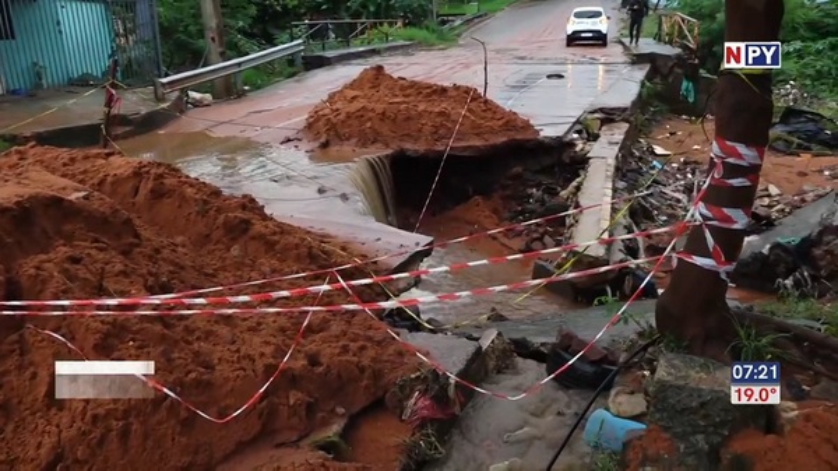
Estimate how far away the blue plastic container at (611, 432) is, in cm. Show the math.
Opposite edges: (591, 413), (643, 432)
Real size ≈ 25.9 cm
Size in pixels = sqrt((643 - 591)^2 + (432 - 413)^2) = 55 px
Focal length ≈ 790 px
Distance = focal length * real size / size in pixels = 790 * 25.9 / 55 = 372.0 cm
